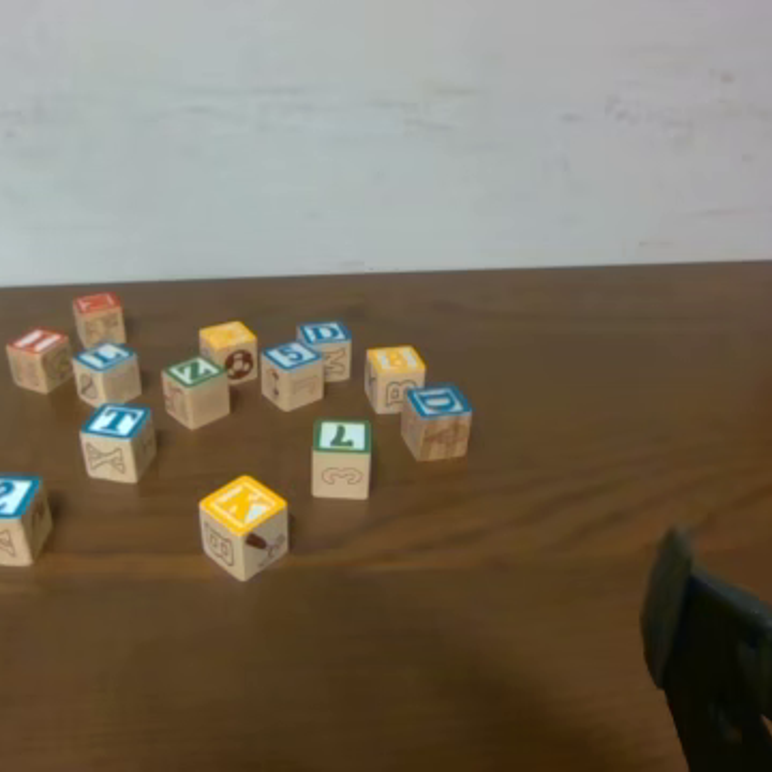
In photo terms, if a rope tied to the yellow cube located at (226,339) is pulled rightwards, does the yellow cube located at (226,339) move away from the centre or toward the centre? Toward the centre.
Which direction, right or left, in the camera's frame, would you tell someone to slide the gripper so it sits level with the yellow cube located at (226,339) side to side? Left.
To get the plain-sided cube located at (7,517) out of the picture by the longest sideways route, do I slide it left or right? Right.
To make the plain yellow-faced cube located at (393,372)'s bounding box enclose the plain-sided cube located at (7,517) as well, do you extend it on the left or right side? Left.
